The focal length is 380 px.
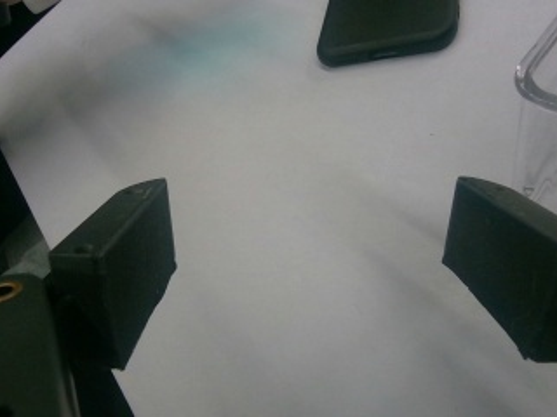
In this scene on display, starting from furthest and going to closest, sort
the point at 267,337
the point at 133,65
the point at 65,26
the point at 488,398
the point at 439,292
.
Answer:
the point at 65,26
the point at 133,65
the point at 267,337
the point at 439,292
the point at 488,398

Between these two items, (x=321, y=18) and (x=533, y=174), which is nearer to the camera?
(x=533, y=174)

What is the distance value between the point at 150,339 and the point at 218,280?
0.04m

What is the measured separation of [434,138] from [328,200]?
0.06 metres

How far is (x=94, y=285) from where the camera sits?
0.224 ft

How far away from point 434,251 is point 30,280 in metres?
0.14

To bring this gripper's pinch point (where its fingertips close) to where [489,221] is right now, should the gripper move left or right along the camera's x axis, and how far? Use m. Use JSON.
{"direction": "right", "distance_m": 0.038}

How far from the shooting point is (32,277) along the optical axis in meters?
0.07

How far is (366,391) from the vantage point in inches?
5.40

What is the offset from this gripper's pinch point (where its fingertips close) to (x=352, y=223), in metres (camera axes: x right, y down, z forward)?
(0.023, 0.000, 0.060)

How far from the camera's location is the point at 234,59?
27.2cm

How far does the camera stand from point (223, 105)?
9.95 inches

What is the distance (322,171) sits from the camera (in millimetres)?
193

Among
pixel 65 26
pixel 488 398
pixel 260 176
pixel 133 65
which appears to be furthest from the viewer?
pixel 65 26

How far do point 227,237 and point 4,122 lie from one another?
1.106 ft

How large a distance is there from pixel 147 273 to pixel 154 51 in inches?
11.71

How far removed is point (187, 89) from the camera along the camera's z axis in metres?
0.28

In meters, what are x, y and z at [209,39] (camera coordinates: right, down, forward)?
(-0.054, -0.135, 0.300)

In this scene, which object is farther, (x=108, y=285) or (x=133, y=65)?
(x=133, y=65)

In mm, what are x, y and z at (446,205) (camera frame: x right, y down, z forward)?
(70, -1, 157)

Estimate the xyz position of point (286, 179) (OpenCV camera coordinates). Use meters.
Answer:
(0.004, -0.015, 0.200)

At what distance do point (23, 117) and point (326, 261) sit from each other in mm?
365

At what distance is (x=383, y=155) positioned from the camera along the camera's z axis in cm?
18.2

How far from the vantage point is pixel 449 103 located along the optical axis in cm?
17.9

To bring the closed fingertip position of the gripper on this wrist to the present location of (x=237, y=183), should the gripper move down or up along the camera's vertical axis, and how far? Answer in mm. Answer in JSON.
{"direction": "up", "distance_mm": 21}

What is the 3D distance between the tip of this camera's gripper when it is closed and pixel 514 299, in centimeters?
5.4

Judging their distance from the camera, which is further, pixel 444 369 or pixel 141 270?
pixel 444 369
